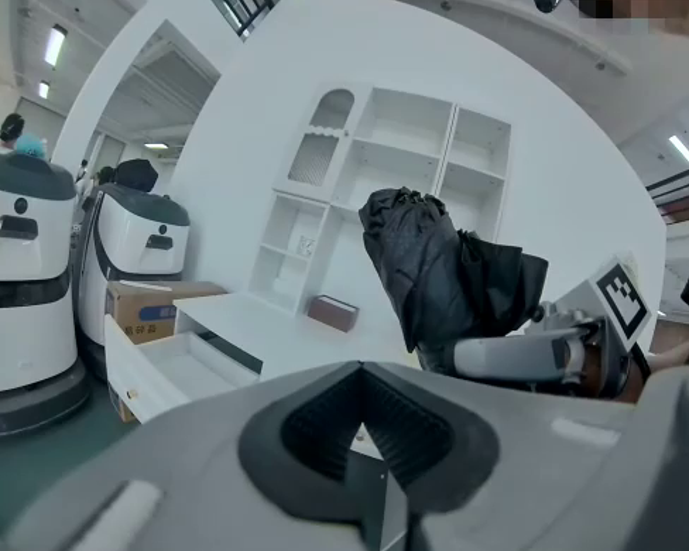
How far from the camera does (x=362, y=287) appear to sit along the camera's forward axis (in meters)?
1.065

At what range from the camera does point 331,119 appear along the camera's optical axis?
0.834 meters

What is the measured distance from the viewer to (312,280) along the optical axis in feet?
3.148

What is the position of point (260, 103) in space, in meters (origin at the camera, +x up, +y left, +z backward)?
(1.235, 0.634, -1.224)

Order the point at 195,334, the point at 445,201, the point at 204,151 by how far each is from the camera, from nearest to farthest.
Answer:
the point at 195,334, the point at 445,201, the point at 204,151

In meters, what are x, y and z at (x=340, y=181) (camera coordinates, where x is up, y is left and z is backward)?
(0.410, 0.018, -0.875)

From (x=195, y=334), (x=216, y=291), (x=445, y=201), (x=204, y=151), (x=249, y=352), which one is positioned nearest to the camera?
(x=249, y=352)

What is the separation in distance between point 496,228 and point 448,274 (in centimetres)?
78.0

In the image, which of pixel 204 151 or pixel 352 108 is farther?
pixel 204 151

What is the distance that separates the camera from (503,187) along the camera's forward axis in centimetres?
68.9

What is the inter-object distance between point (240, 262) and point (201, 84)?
2.443 meters

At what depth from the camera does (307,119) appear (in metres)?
0.861

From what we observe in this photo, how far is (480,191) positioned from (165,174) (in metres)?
5.660

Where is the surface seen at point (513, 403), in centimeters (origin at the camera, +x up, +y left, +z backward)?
(-4.9, -6.1, -6.0)

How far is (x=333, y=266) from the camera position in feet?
3.603

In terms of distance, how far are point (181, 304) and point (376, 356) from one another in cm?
69.2

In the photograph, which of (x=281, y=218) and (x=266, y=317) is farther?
(x=281, y=218)

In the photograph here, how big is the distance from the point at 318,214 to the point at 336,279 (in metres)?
0.349

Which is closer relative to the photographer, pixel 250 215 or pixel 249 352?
pixel 249 352

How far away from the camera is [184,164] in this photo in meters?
1.418

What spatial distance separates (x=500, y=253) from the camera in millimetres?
123

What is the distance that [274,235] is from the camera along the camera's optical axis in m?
1.012

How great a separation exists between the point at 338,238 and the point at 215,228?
87.2 centimetres
